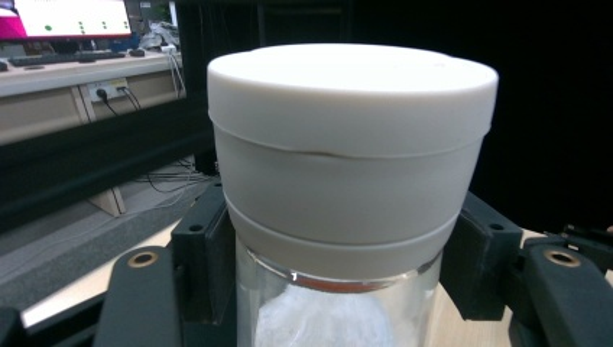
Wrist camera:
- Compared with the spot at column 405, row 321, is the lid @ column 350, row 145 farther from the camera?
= nope
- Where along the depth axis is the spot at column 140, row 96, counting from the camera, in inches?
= 58.1
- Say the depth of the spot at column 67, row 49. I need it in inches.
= 59.5
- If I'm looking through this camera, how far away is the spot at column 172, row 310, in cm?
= 5.4
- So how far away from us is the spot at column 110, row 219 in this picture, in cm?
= 152.8
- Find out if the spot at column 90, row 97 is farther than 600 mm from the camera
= yep
